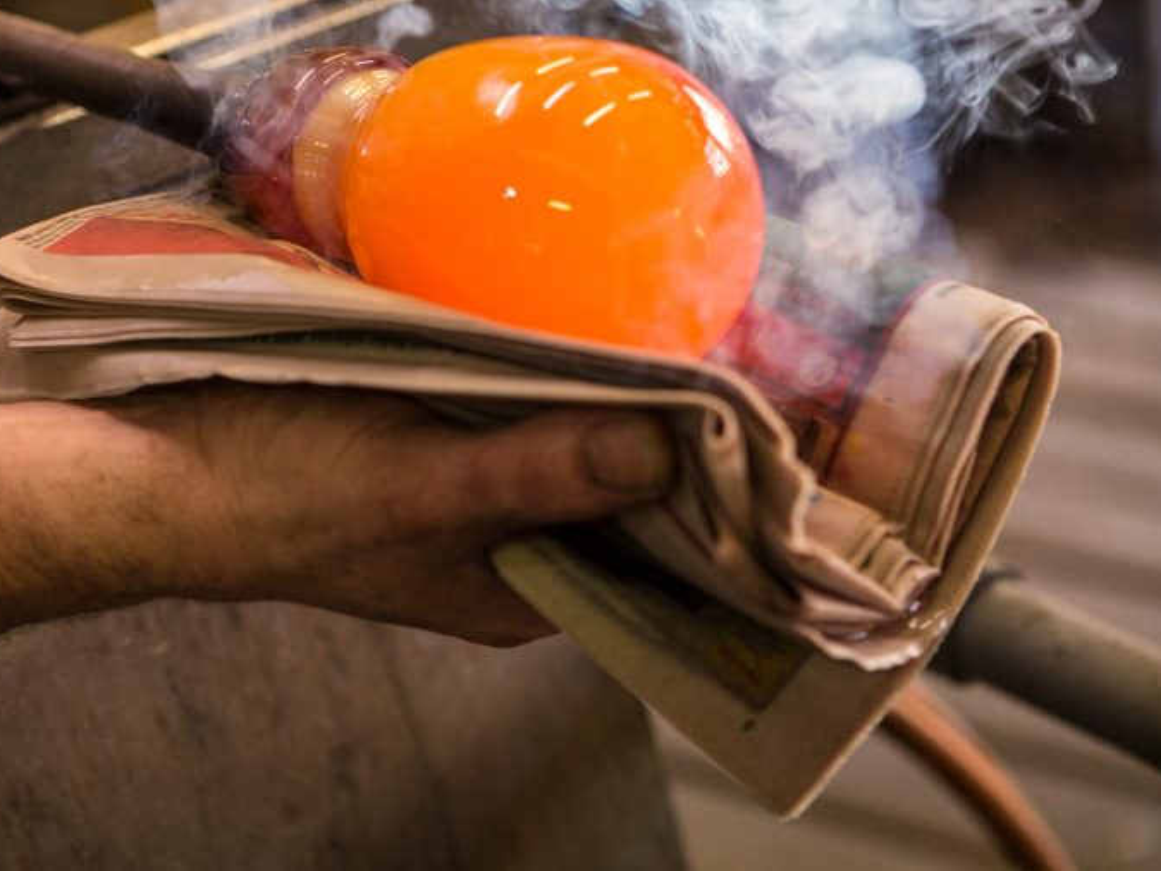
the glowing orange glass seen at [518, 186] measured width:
7.4 cm
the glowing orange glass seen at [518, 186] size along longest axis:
13.8 cm
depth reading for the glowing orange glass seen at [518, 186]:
55.7 cm
